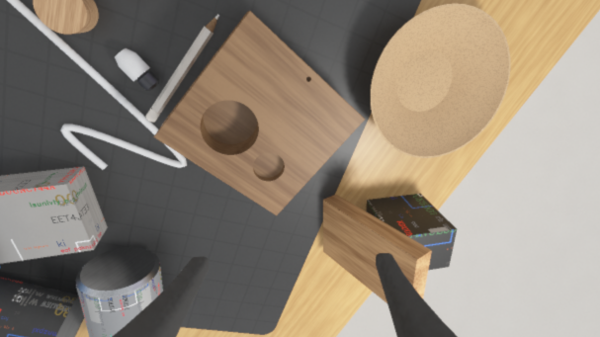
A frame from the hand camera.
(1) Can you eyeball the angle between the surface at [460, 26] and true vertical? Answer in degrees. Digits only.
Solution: 48
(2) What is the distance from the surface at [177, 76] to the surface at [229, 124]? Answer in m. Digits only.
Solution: 0.062
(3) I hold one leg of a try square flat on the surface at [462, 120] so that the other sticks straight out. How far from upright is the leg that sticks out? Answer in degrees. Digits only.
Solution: 41
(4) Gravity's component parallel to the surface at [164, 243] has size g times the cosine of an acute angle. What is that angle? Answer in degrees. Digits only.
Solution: 90
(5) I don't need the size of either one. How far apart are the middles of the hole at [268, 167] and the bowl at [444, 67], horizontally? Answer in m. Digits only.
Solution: 0.181
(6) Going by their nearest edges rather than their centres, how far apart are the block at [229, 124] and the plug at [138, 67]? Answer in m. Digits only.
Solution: 0.022
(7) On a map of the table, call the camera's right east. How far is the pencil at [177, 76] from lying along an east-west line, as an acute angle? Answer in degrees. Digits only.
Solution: 51
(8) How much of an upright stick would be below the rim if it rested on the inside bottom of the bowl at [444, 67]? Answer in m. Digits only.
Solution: 0.035
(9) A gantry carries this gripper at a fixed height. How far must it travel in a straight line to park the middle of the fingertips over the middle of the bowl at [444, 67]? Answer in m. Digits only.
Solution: 0.175
